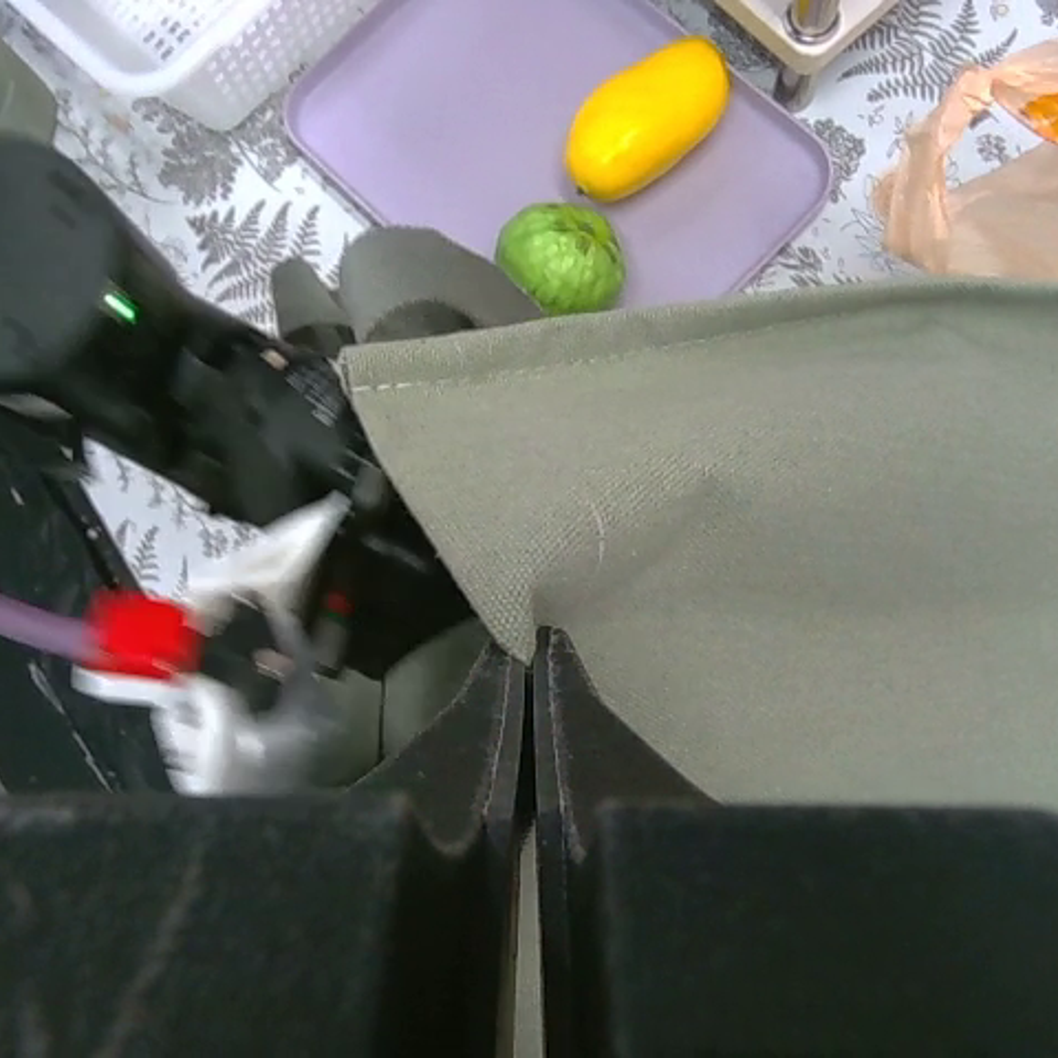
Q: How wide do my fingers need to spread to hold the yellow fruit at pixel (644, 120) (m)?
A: 0.060 m.
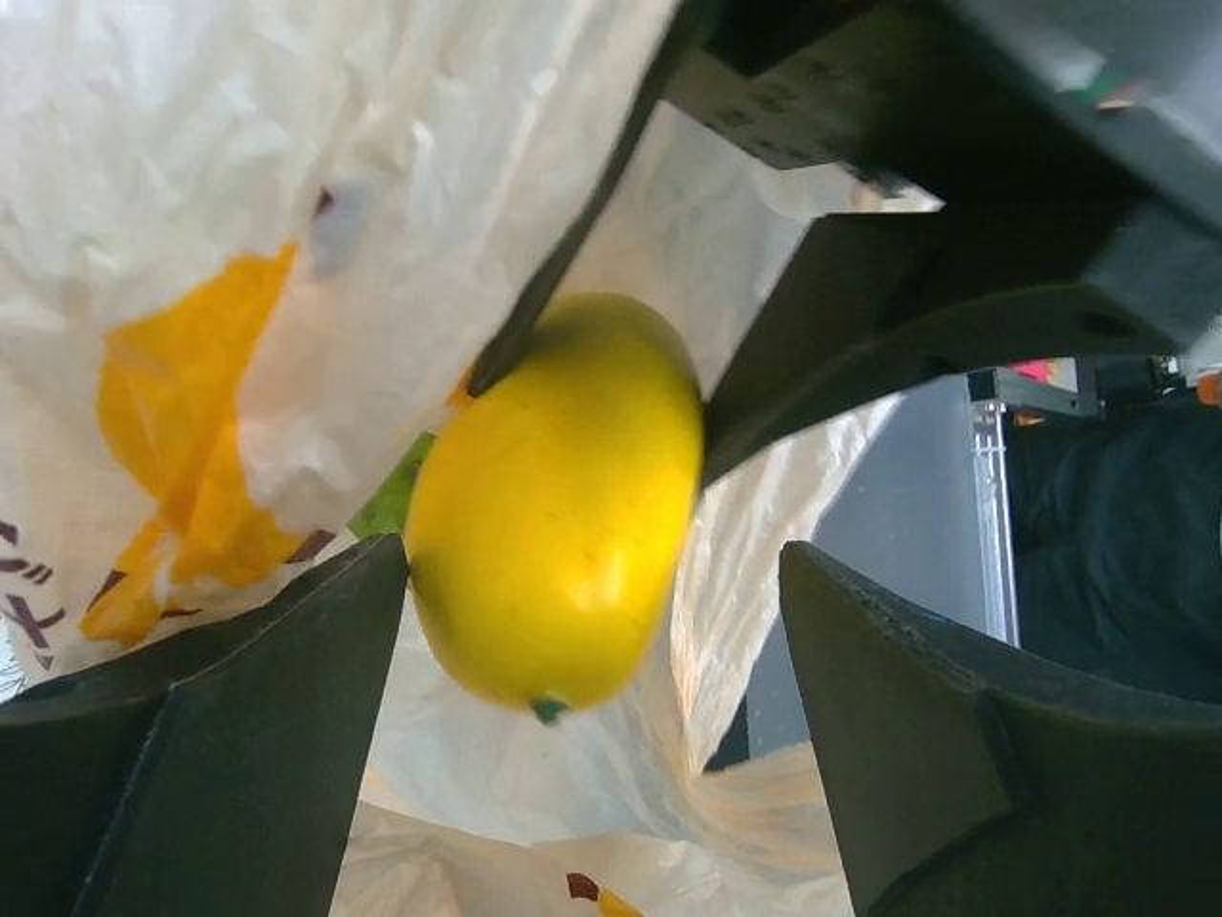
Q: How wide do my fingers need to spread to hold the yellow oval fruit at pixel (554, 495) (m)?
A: 0.056 m.
